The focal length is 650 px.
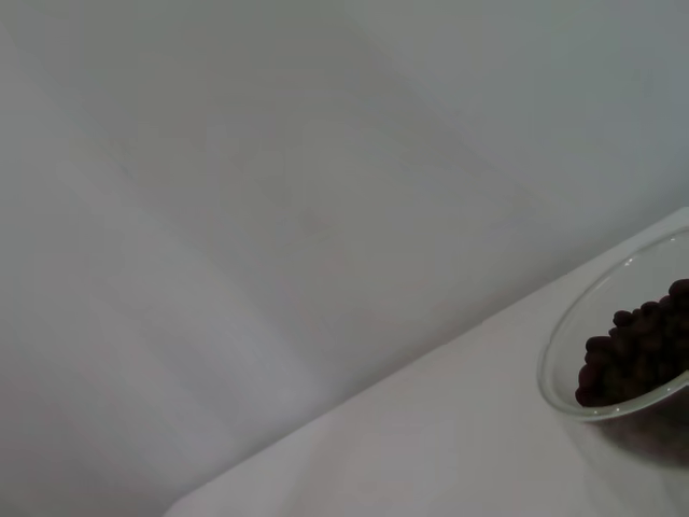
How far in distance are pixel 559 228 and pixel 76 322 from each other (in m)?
0.51

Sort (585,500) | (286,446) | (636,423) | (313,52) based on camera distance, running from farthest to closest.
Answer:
(286,446) > (313,52) > (585,500) > (636,423)

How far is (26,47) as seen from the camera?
1.742ft

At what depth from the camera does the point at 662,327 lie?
9.52 inches

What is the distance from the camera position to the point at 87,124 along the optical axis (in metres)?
0.56

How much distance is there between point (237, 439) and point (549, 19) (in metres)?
0.56

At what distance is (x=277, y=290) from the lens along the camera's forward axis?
61.4 cm

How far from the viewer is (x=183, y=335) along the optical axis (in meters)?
0.68

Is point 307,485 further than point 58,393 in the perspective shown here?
No

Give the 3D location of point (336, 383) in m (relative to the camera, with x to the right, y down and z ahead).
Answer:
(-0.016, 0.126, 0.662)

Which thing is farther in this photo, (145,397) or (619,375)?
(145,397)

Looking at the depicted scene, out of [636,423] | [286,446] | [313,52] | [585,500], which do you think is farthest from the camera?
[286,446]

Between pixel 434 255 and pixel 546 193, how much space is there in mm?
106

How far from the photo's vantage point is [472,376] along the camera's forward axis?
478 mm

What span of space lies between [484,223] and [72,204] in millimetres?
380

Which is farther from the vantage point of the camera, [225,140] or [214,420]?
[214,420]

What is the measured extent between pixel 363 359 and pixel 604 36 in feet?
1.17

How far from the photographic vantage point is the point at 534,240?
51.0 cm

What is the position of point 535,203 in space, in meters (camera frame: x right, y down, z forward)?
(0.138, -0.043, 0.492)

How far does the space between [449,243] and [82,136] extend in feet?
1.08

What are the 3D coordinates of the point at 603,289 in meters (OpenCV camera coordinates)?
(0.101, 0.012, 0.263)

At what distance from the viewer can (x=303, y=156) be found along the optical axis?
1.717ft

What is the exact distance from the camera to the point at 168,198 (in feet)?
1.92
